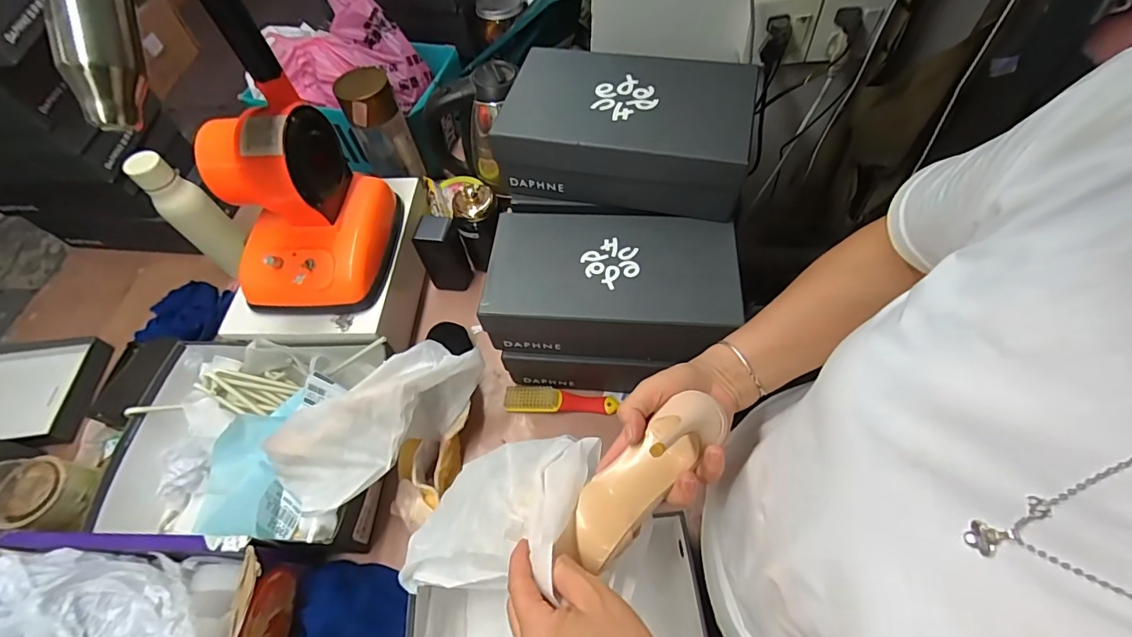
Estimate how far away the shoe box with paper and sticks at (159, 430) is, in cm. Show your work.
Edge pixels: (86, 523), (376, 523)
True size ≈ 37.9 cm
Apparent size = 376 - 86 = 290 px
Focal length ≈ 480 px
Distance = focal length * true size / apparent size = 480 * 37.9 / 290 = 62.7 cm
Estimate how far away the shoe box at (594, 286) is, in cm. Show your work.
Edge pixels: (483, 288), (743, 304)
True size ≈ 32.8 cm
Apparent size = sqrt((743 - 483)^2 + (304 - 288)^2) = 260 px
Distance = focal length * true size / apparent size = 480 * 32.8 / 260 = 60.6 cm
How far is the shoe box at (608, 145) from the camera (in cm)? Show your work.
Edge pixels: (496, 118), (751, 145)
True size ≈ 32.7 cm
Apparent size = sqrt((751 - 496)^2 + (145 - 118)^2) = 256 px
Distance = focal length * true size / apparent size = 480 * 32.7 / 256 = 61.3 cm
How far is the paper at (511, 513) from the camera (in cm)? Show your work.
Edge pixels: (400, 583), (599, 439)
True size ≈ 22.3 cm
Apparent size = sqrt((599 - 400)^2 + (583 - 439)^2) = 246 px
Distance = focal length * true size / apparent size = 480 * 22.3 / 246 = 43.5 cm
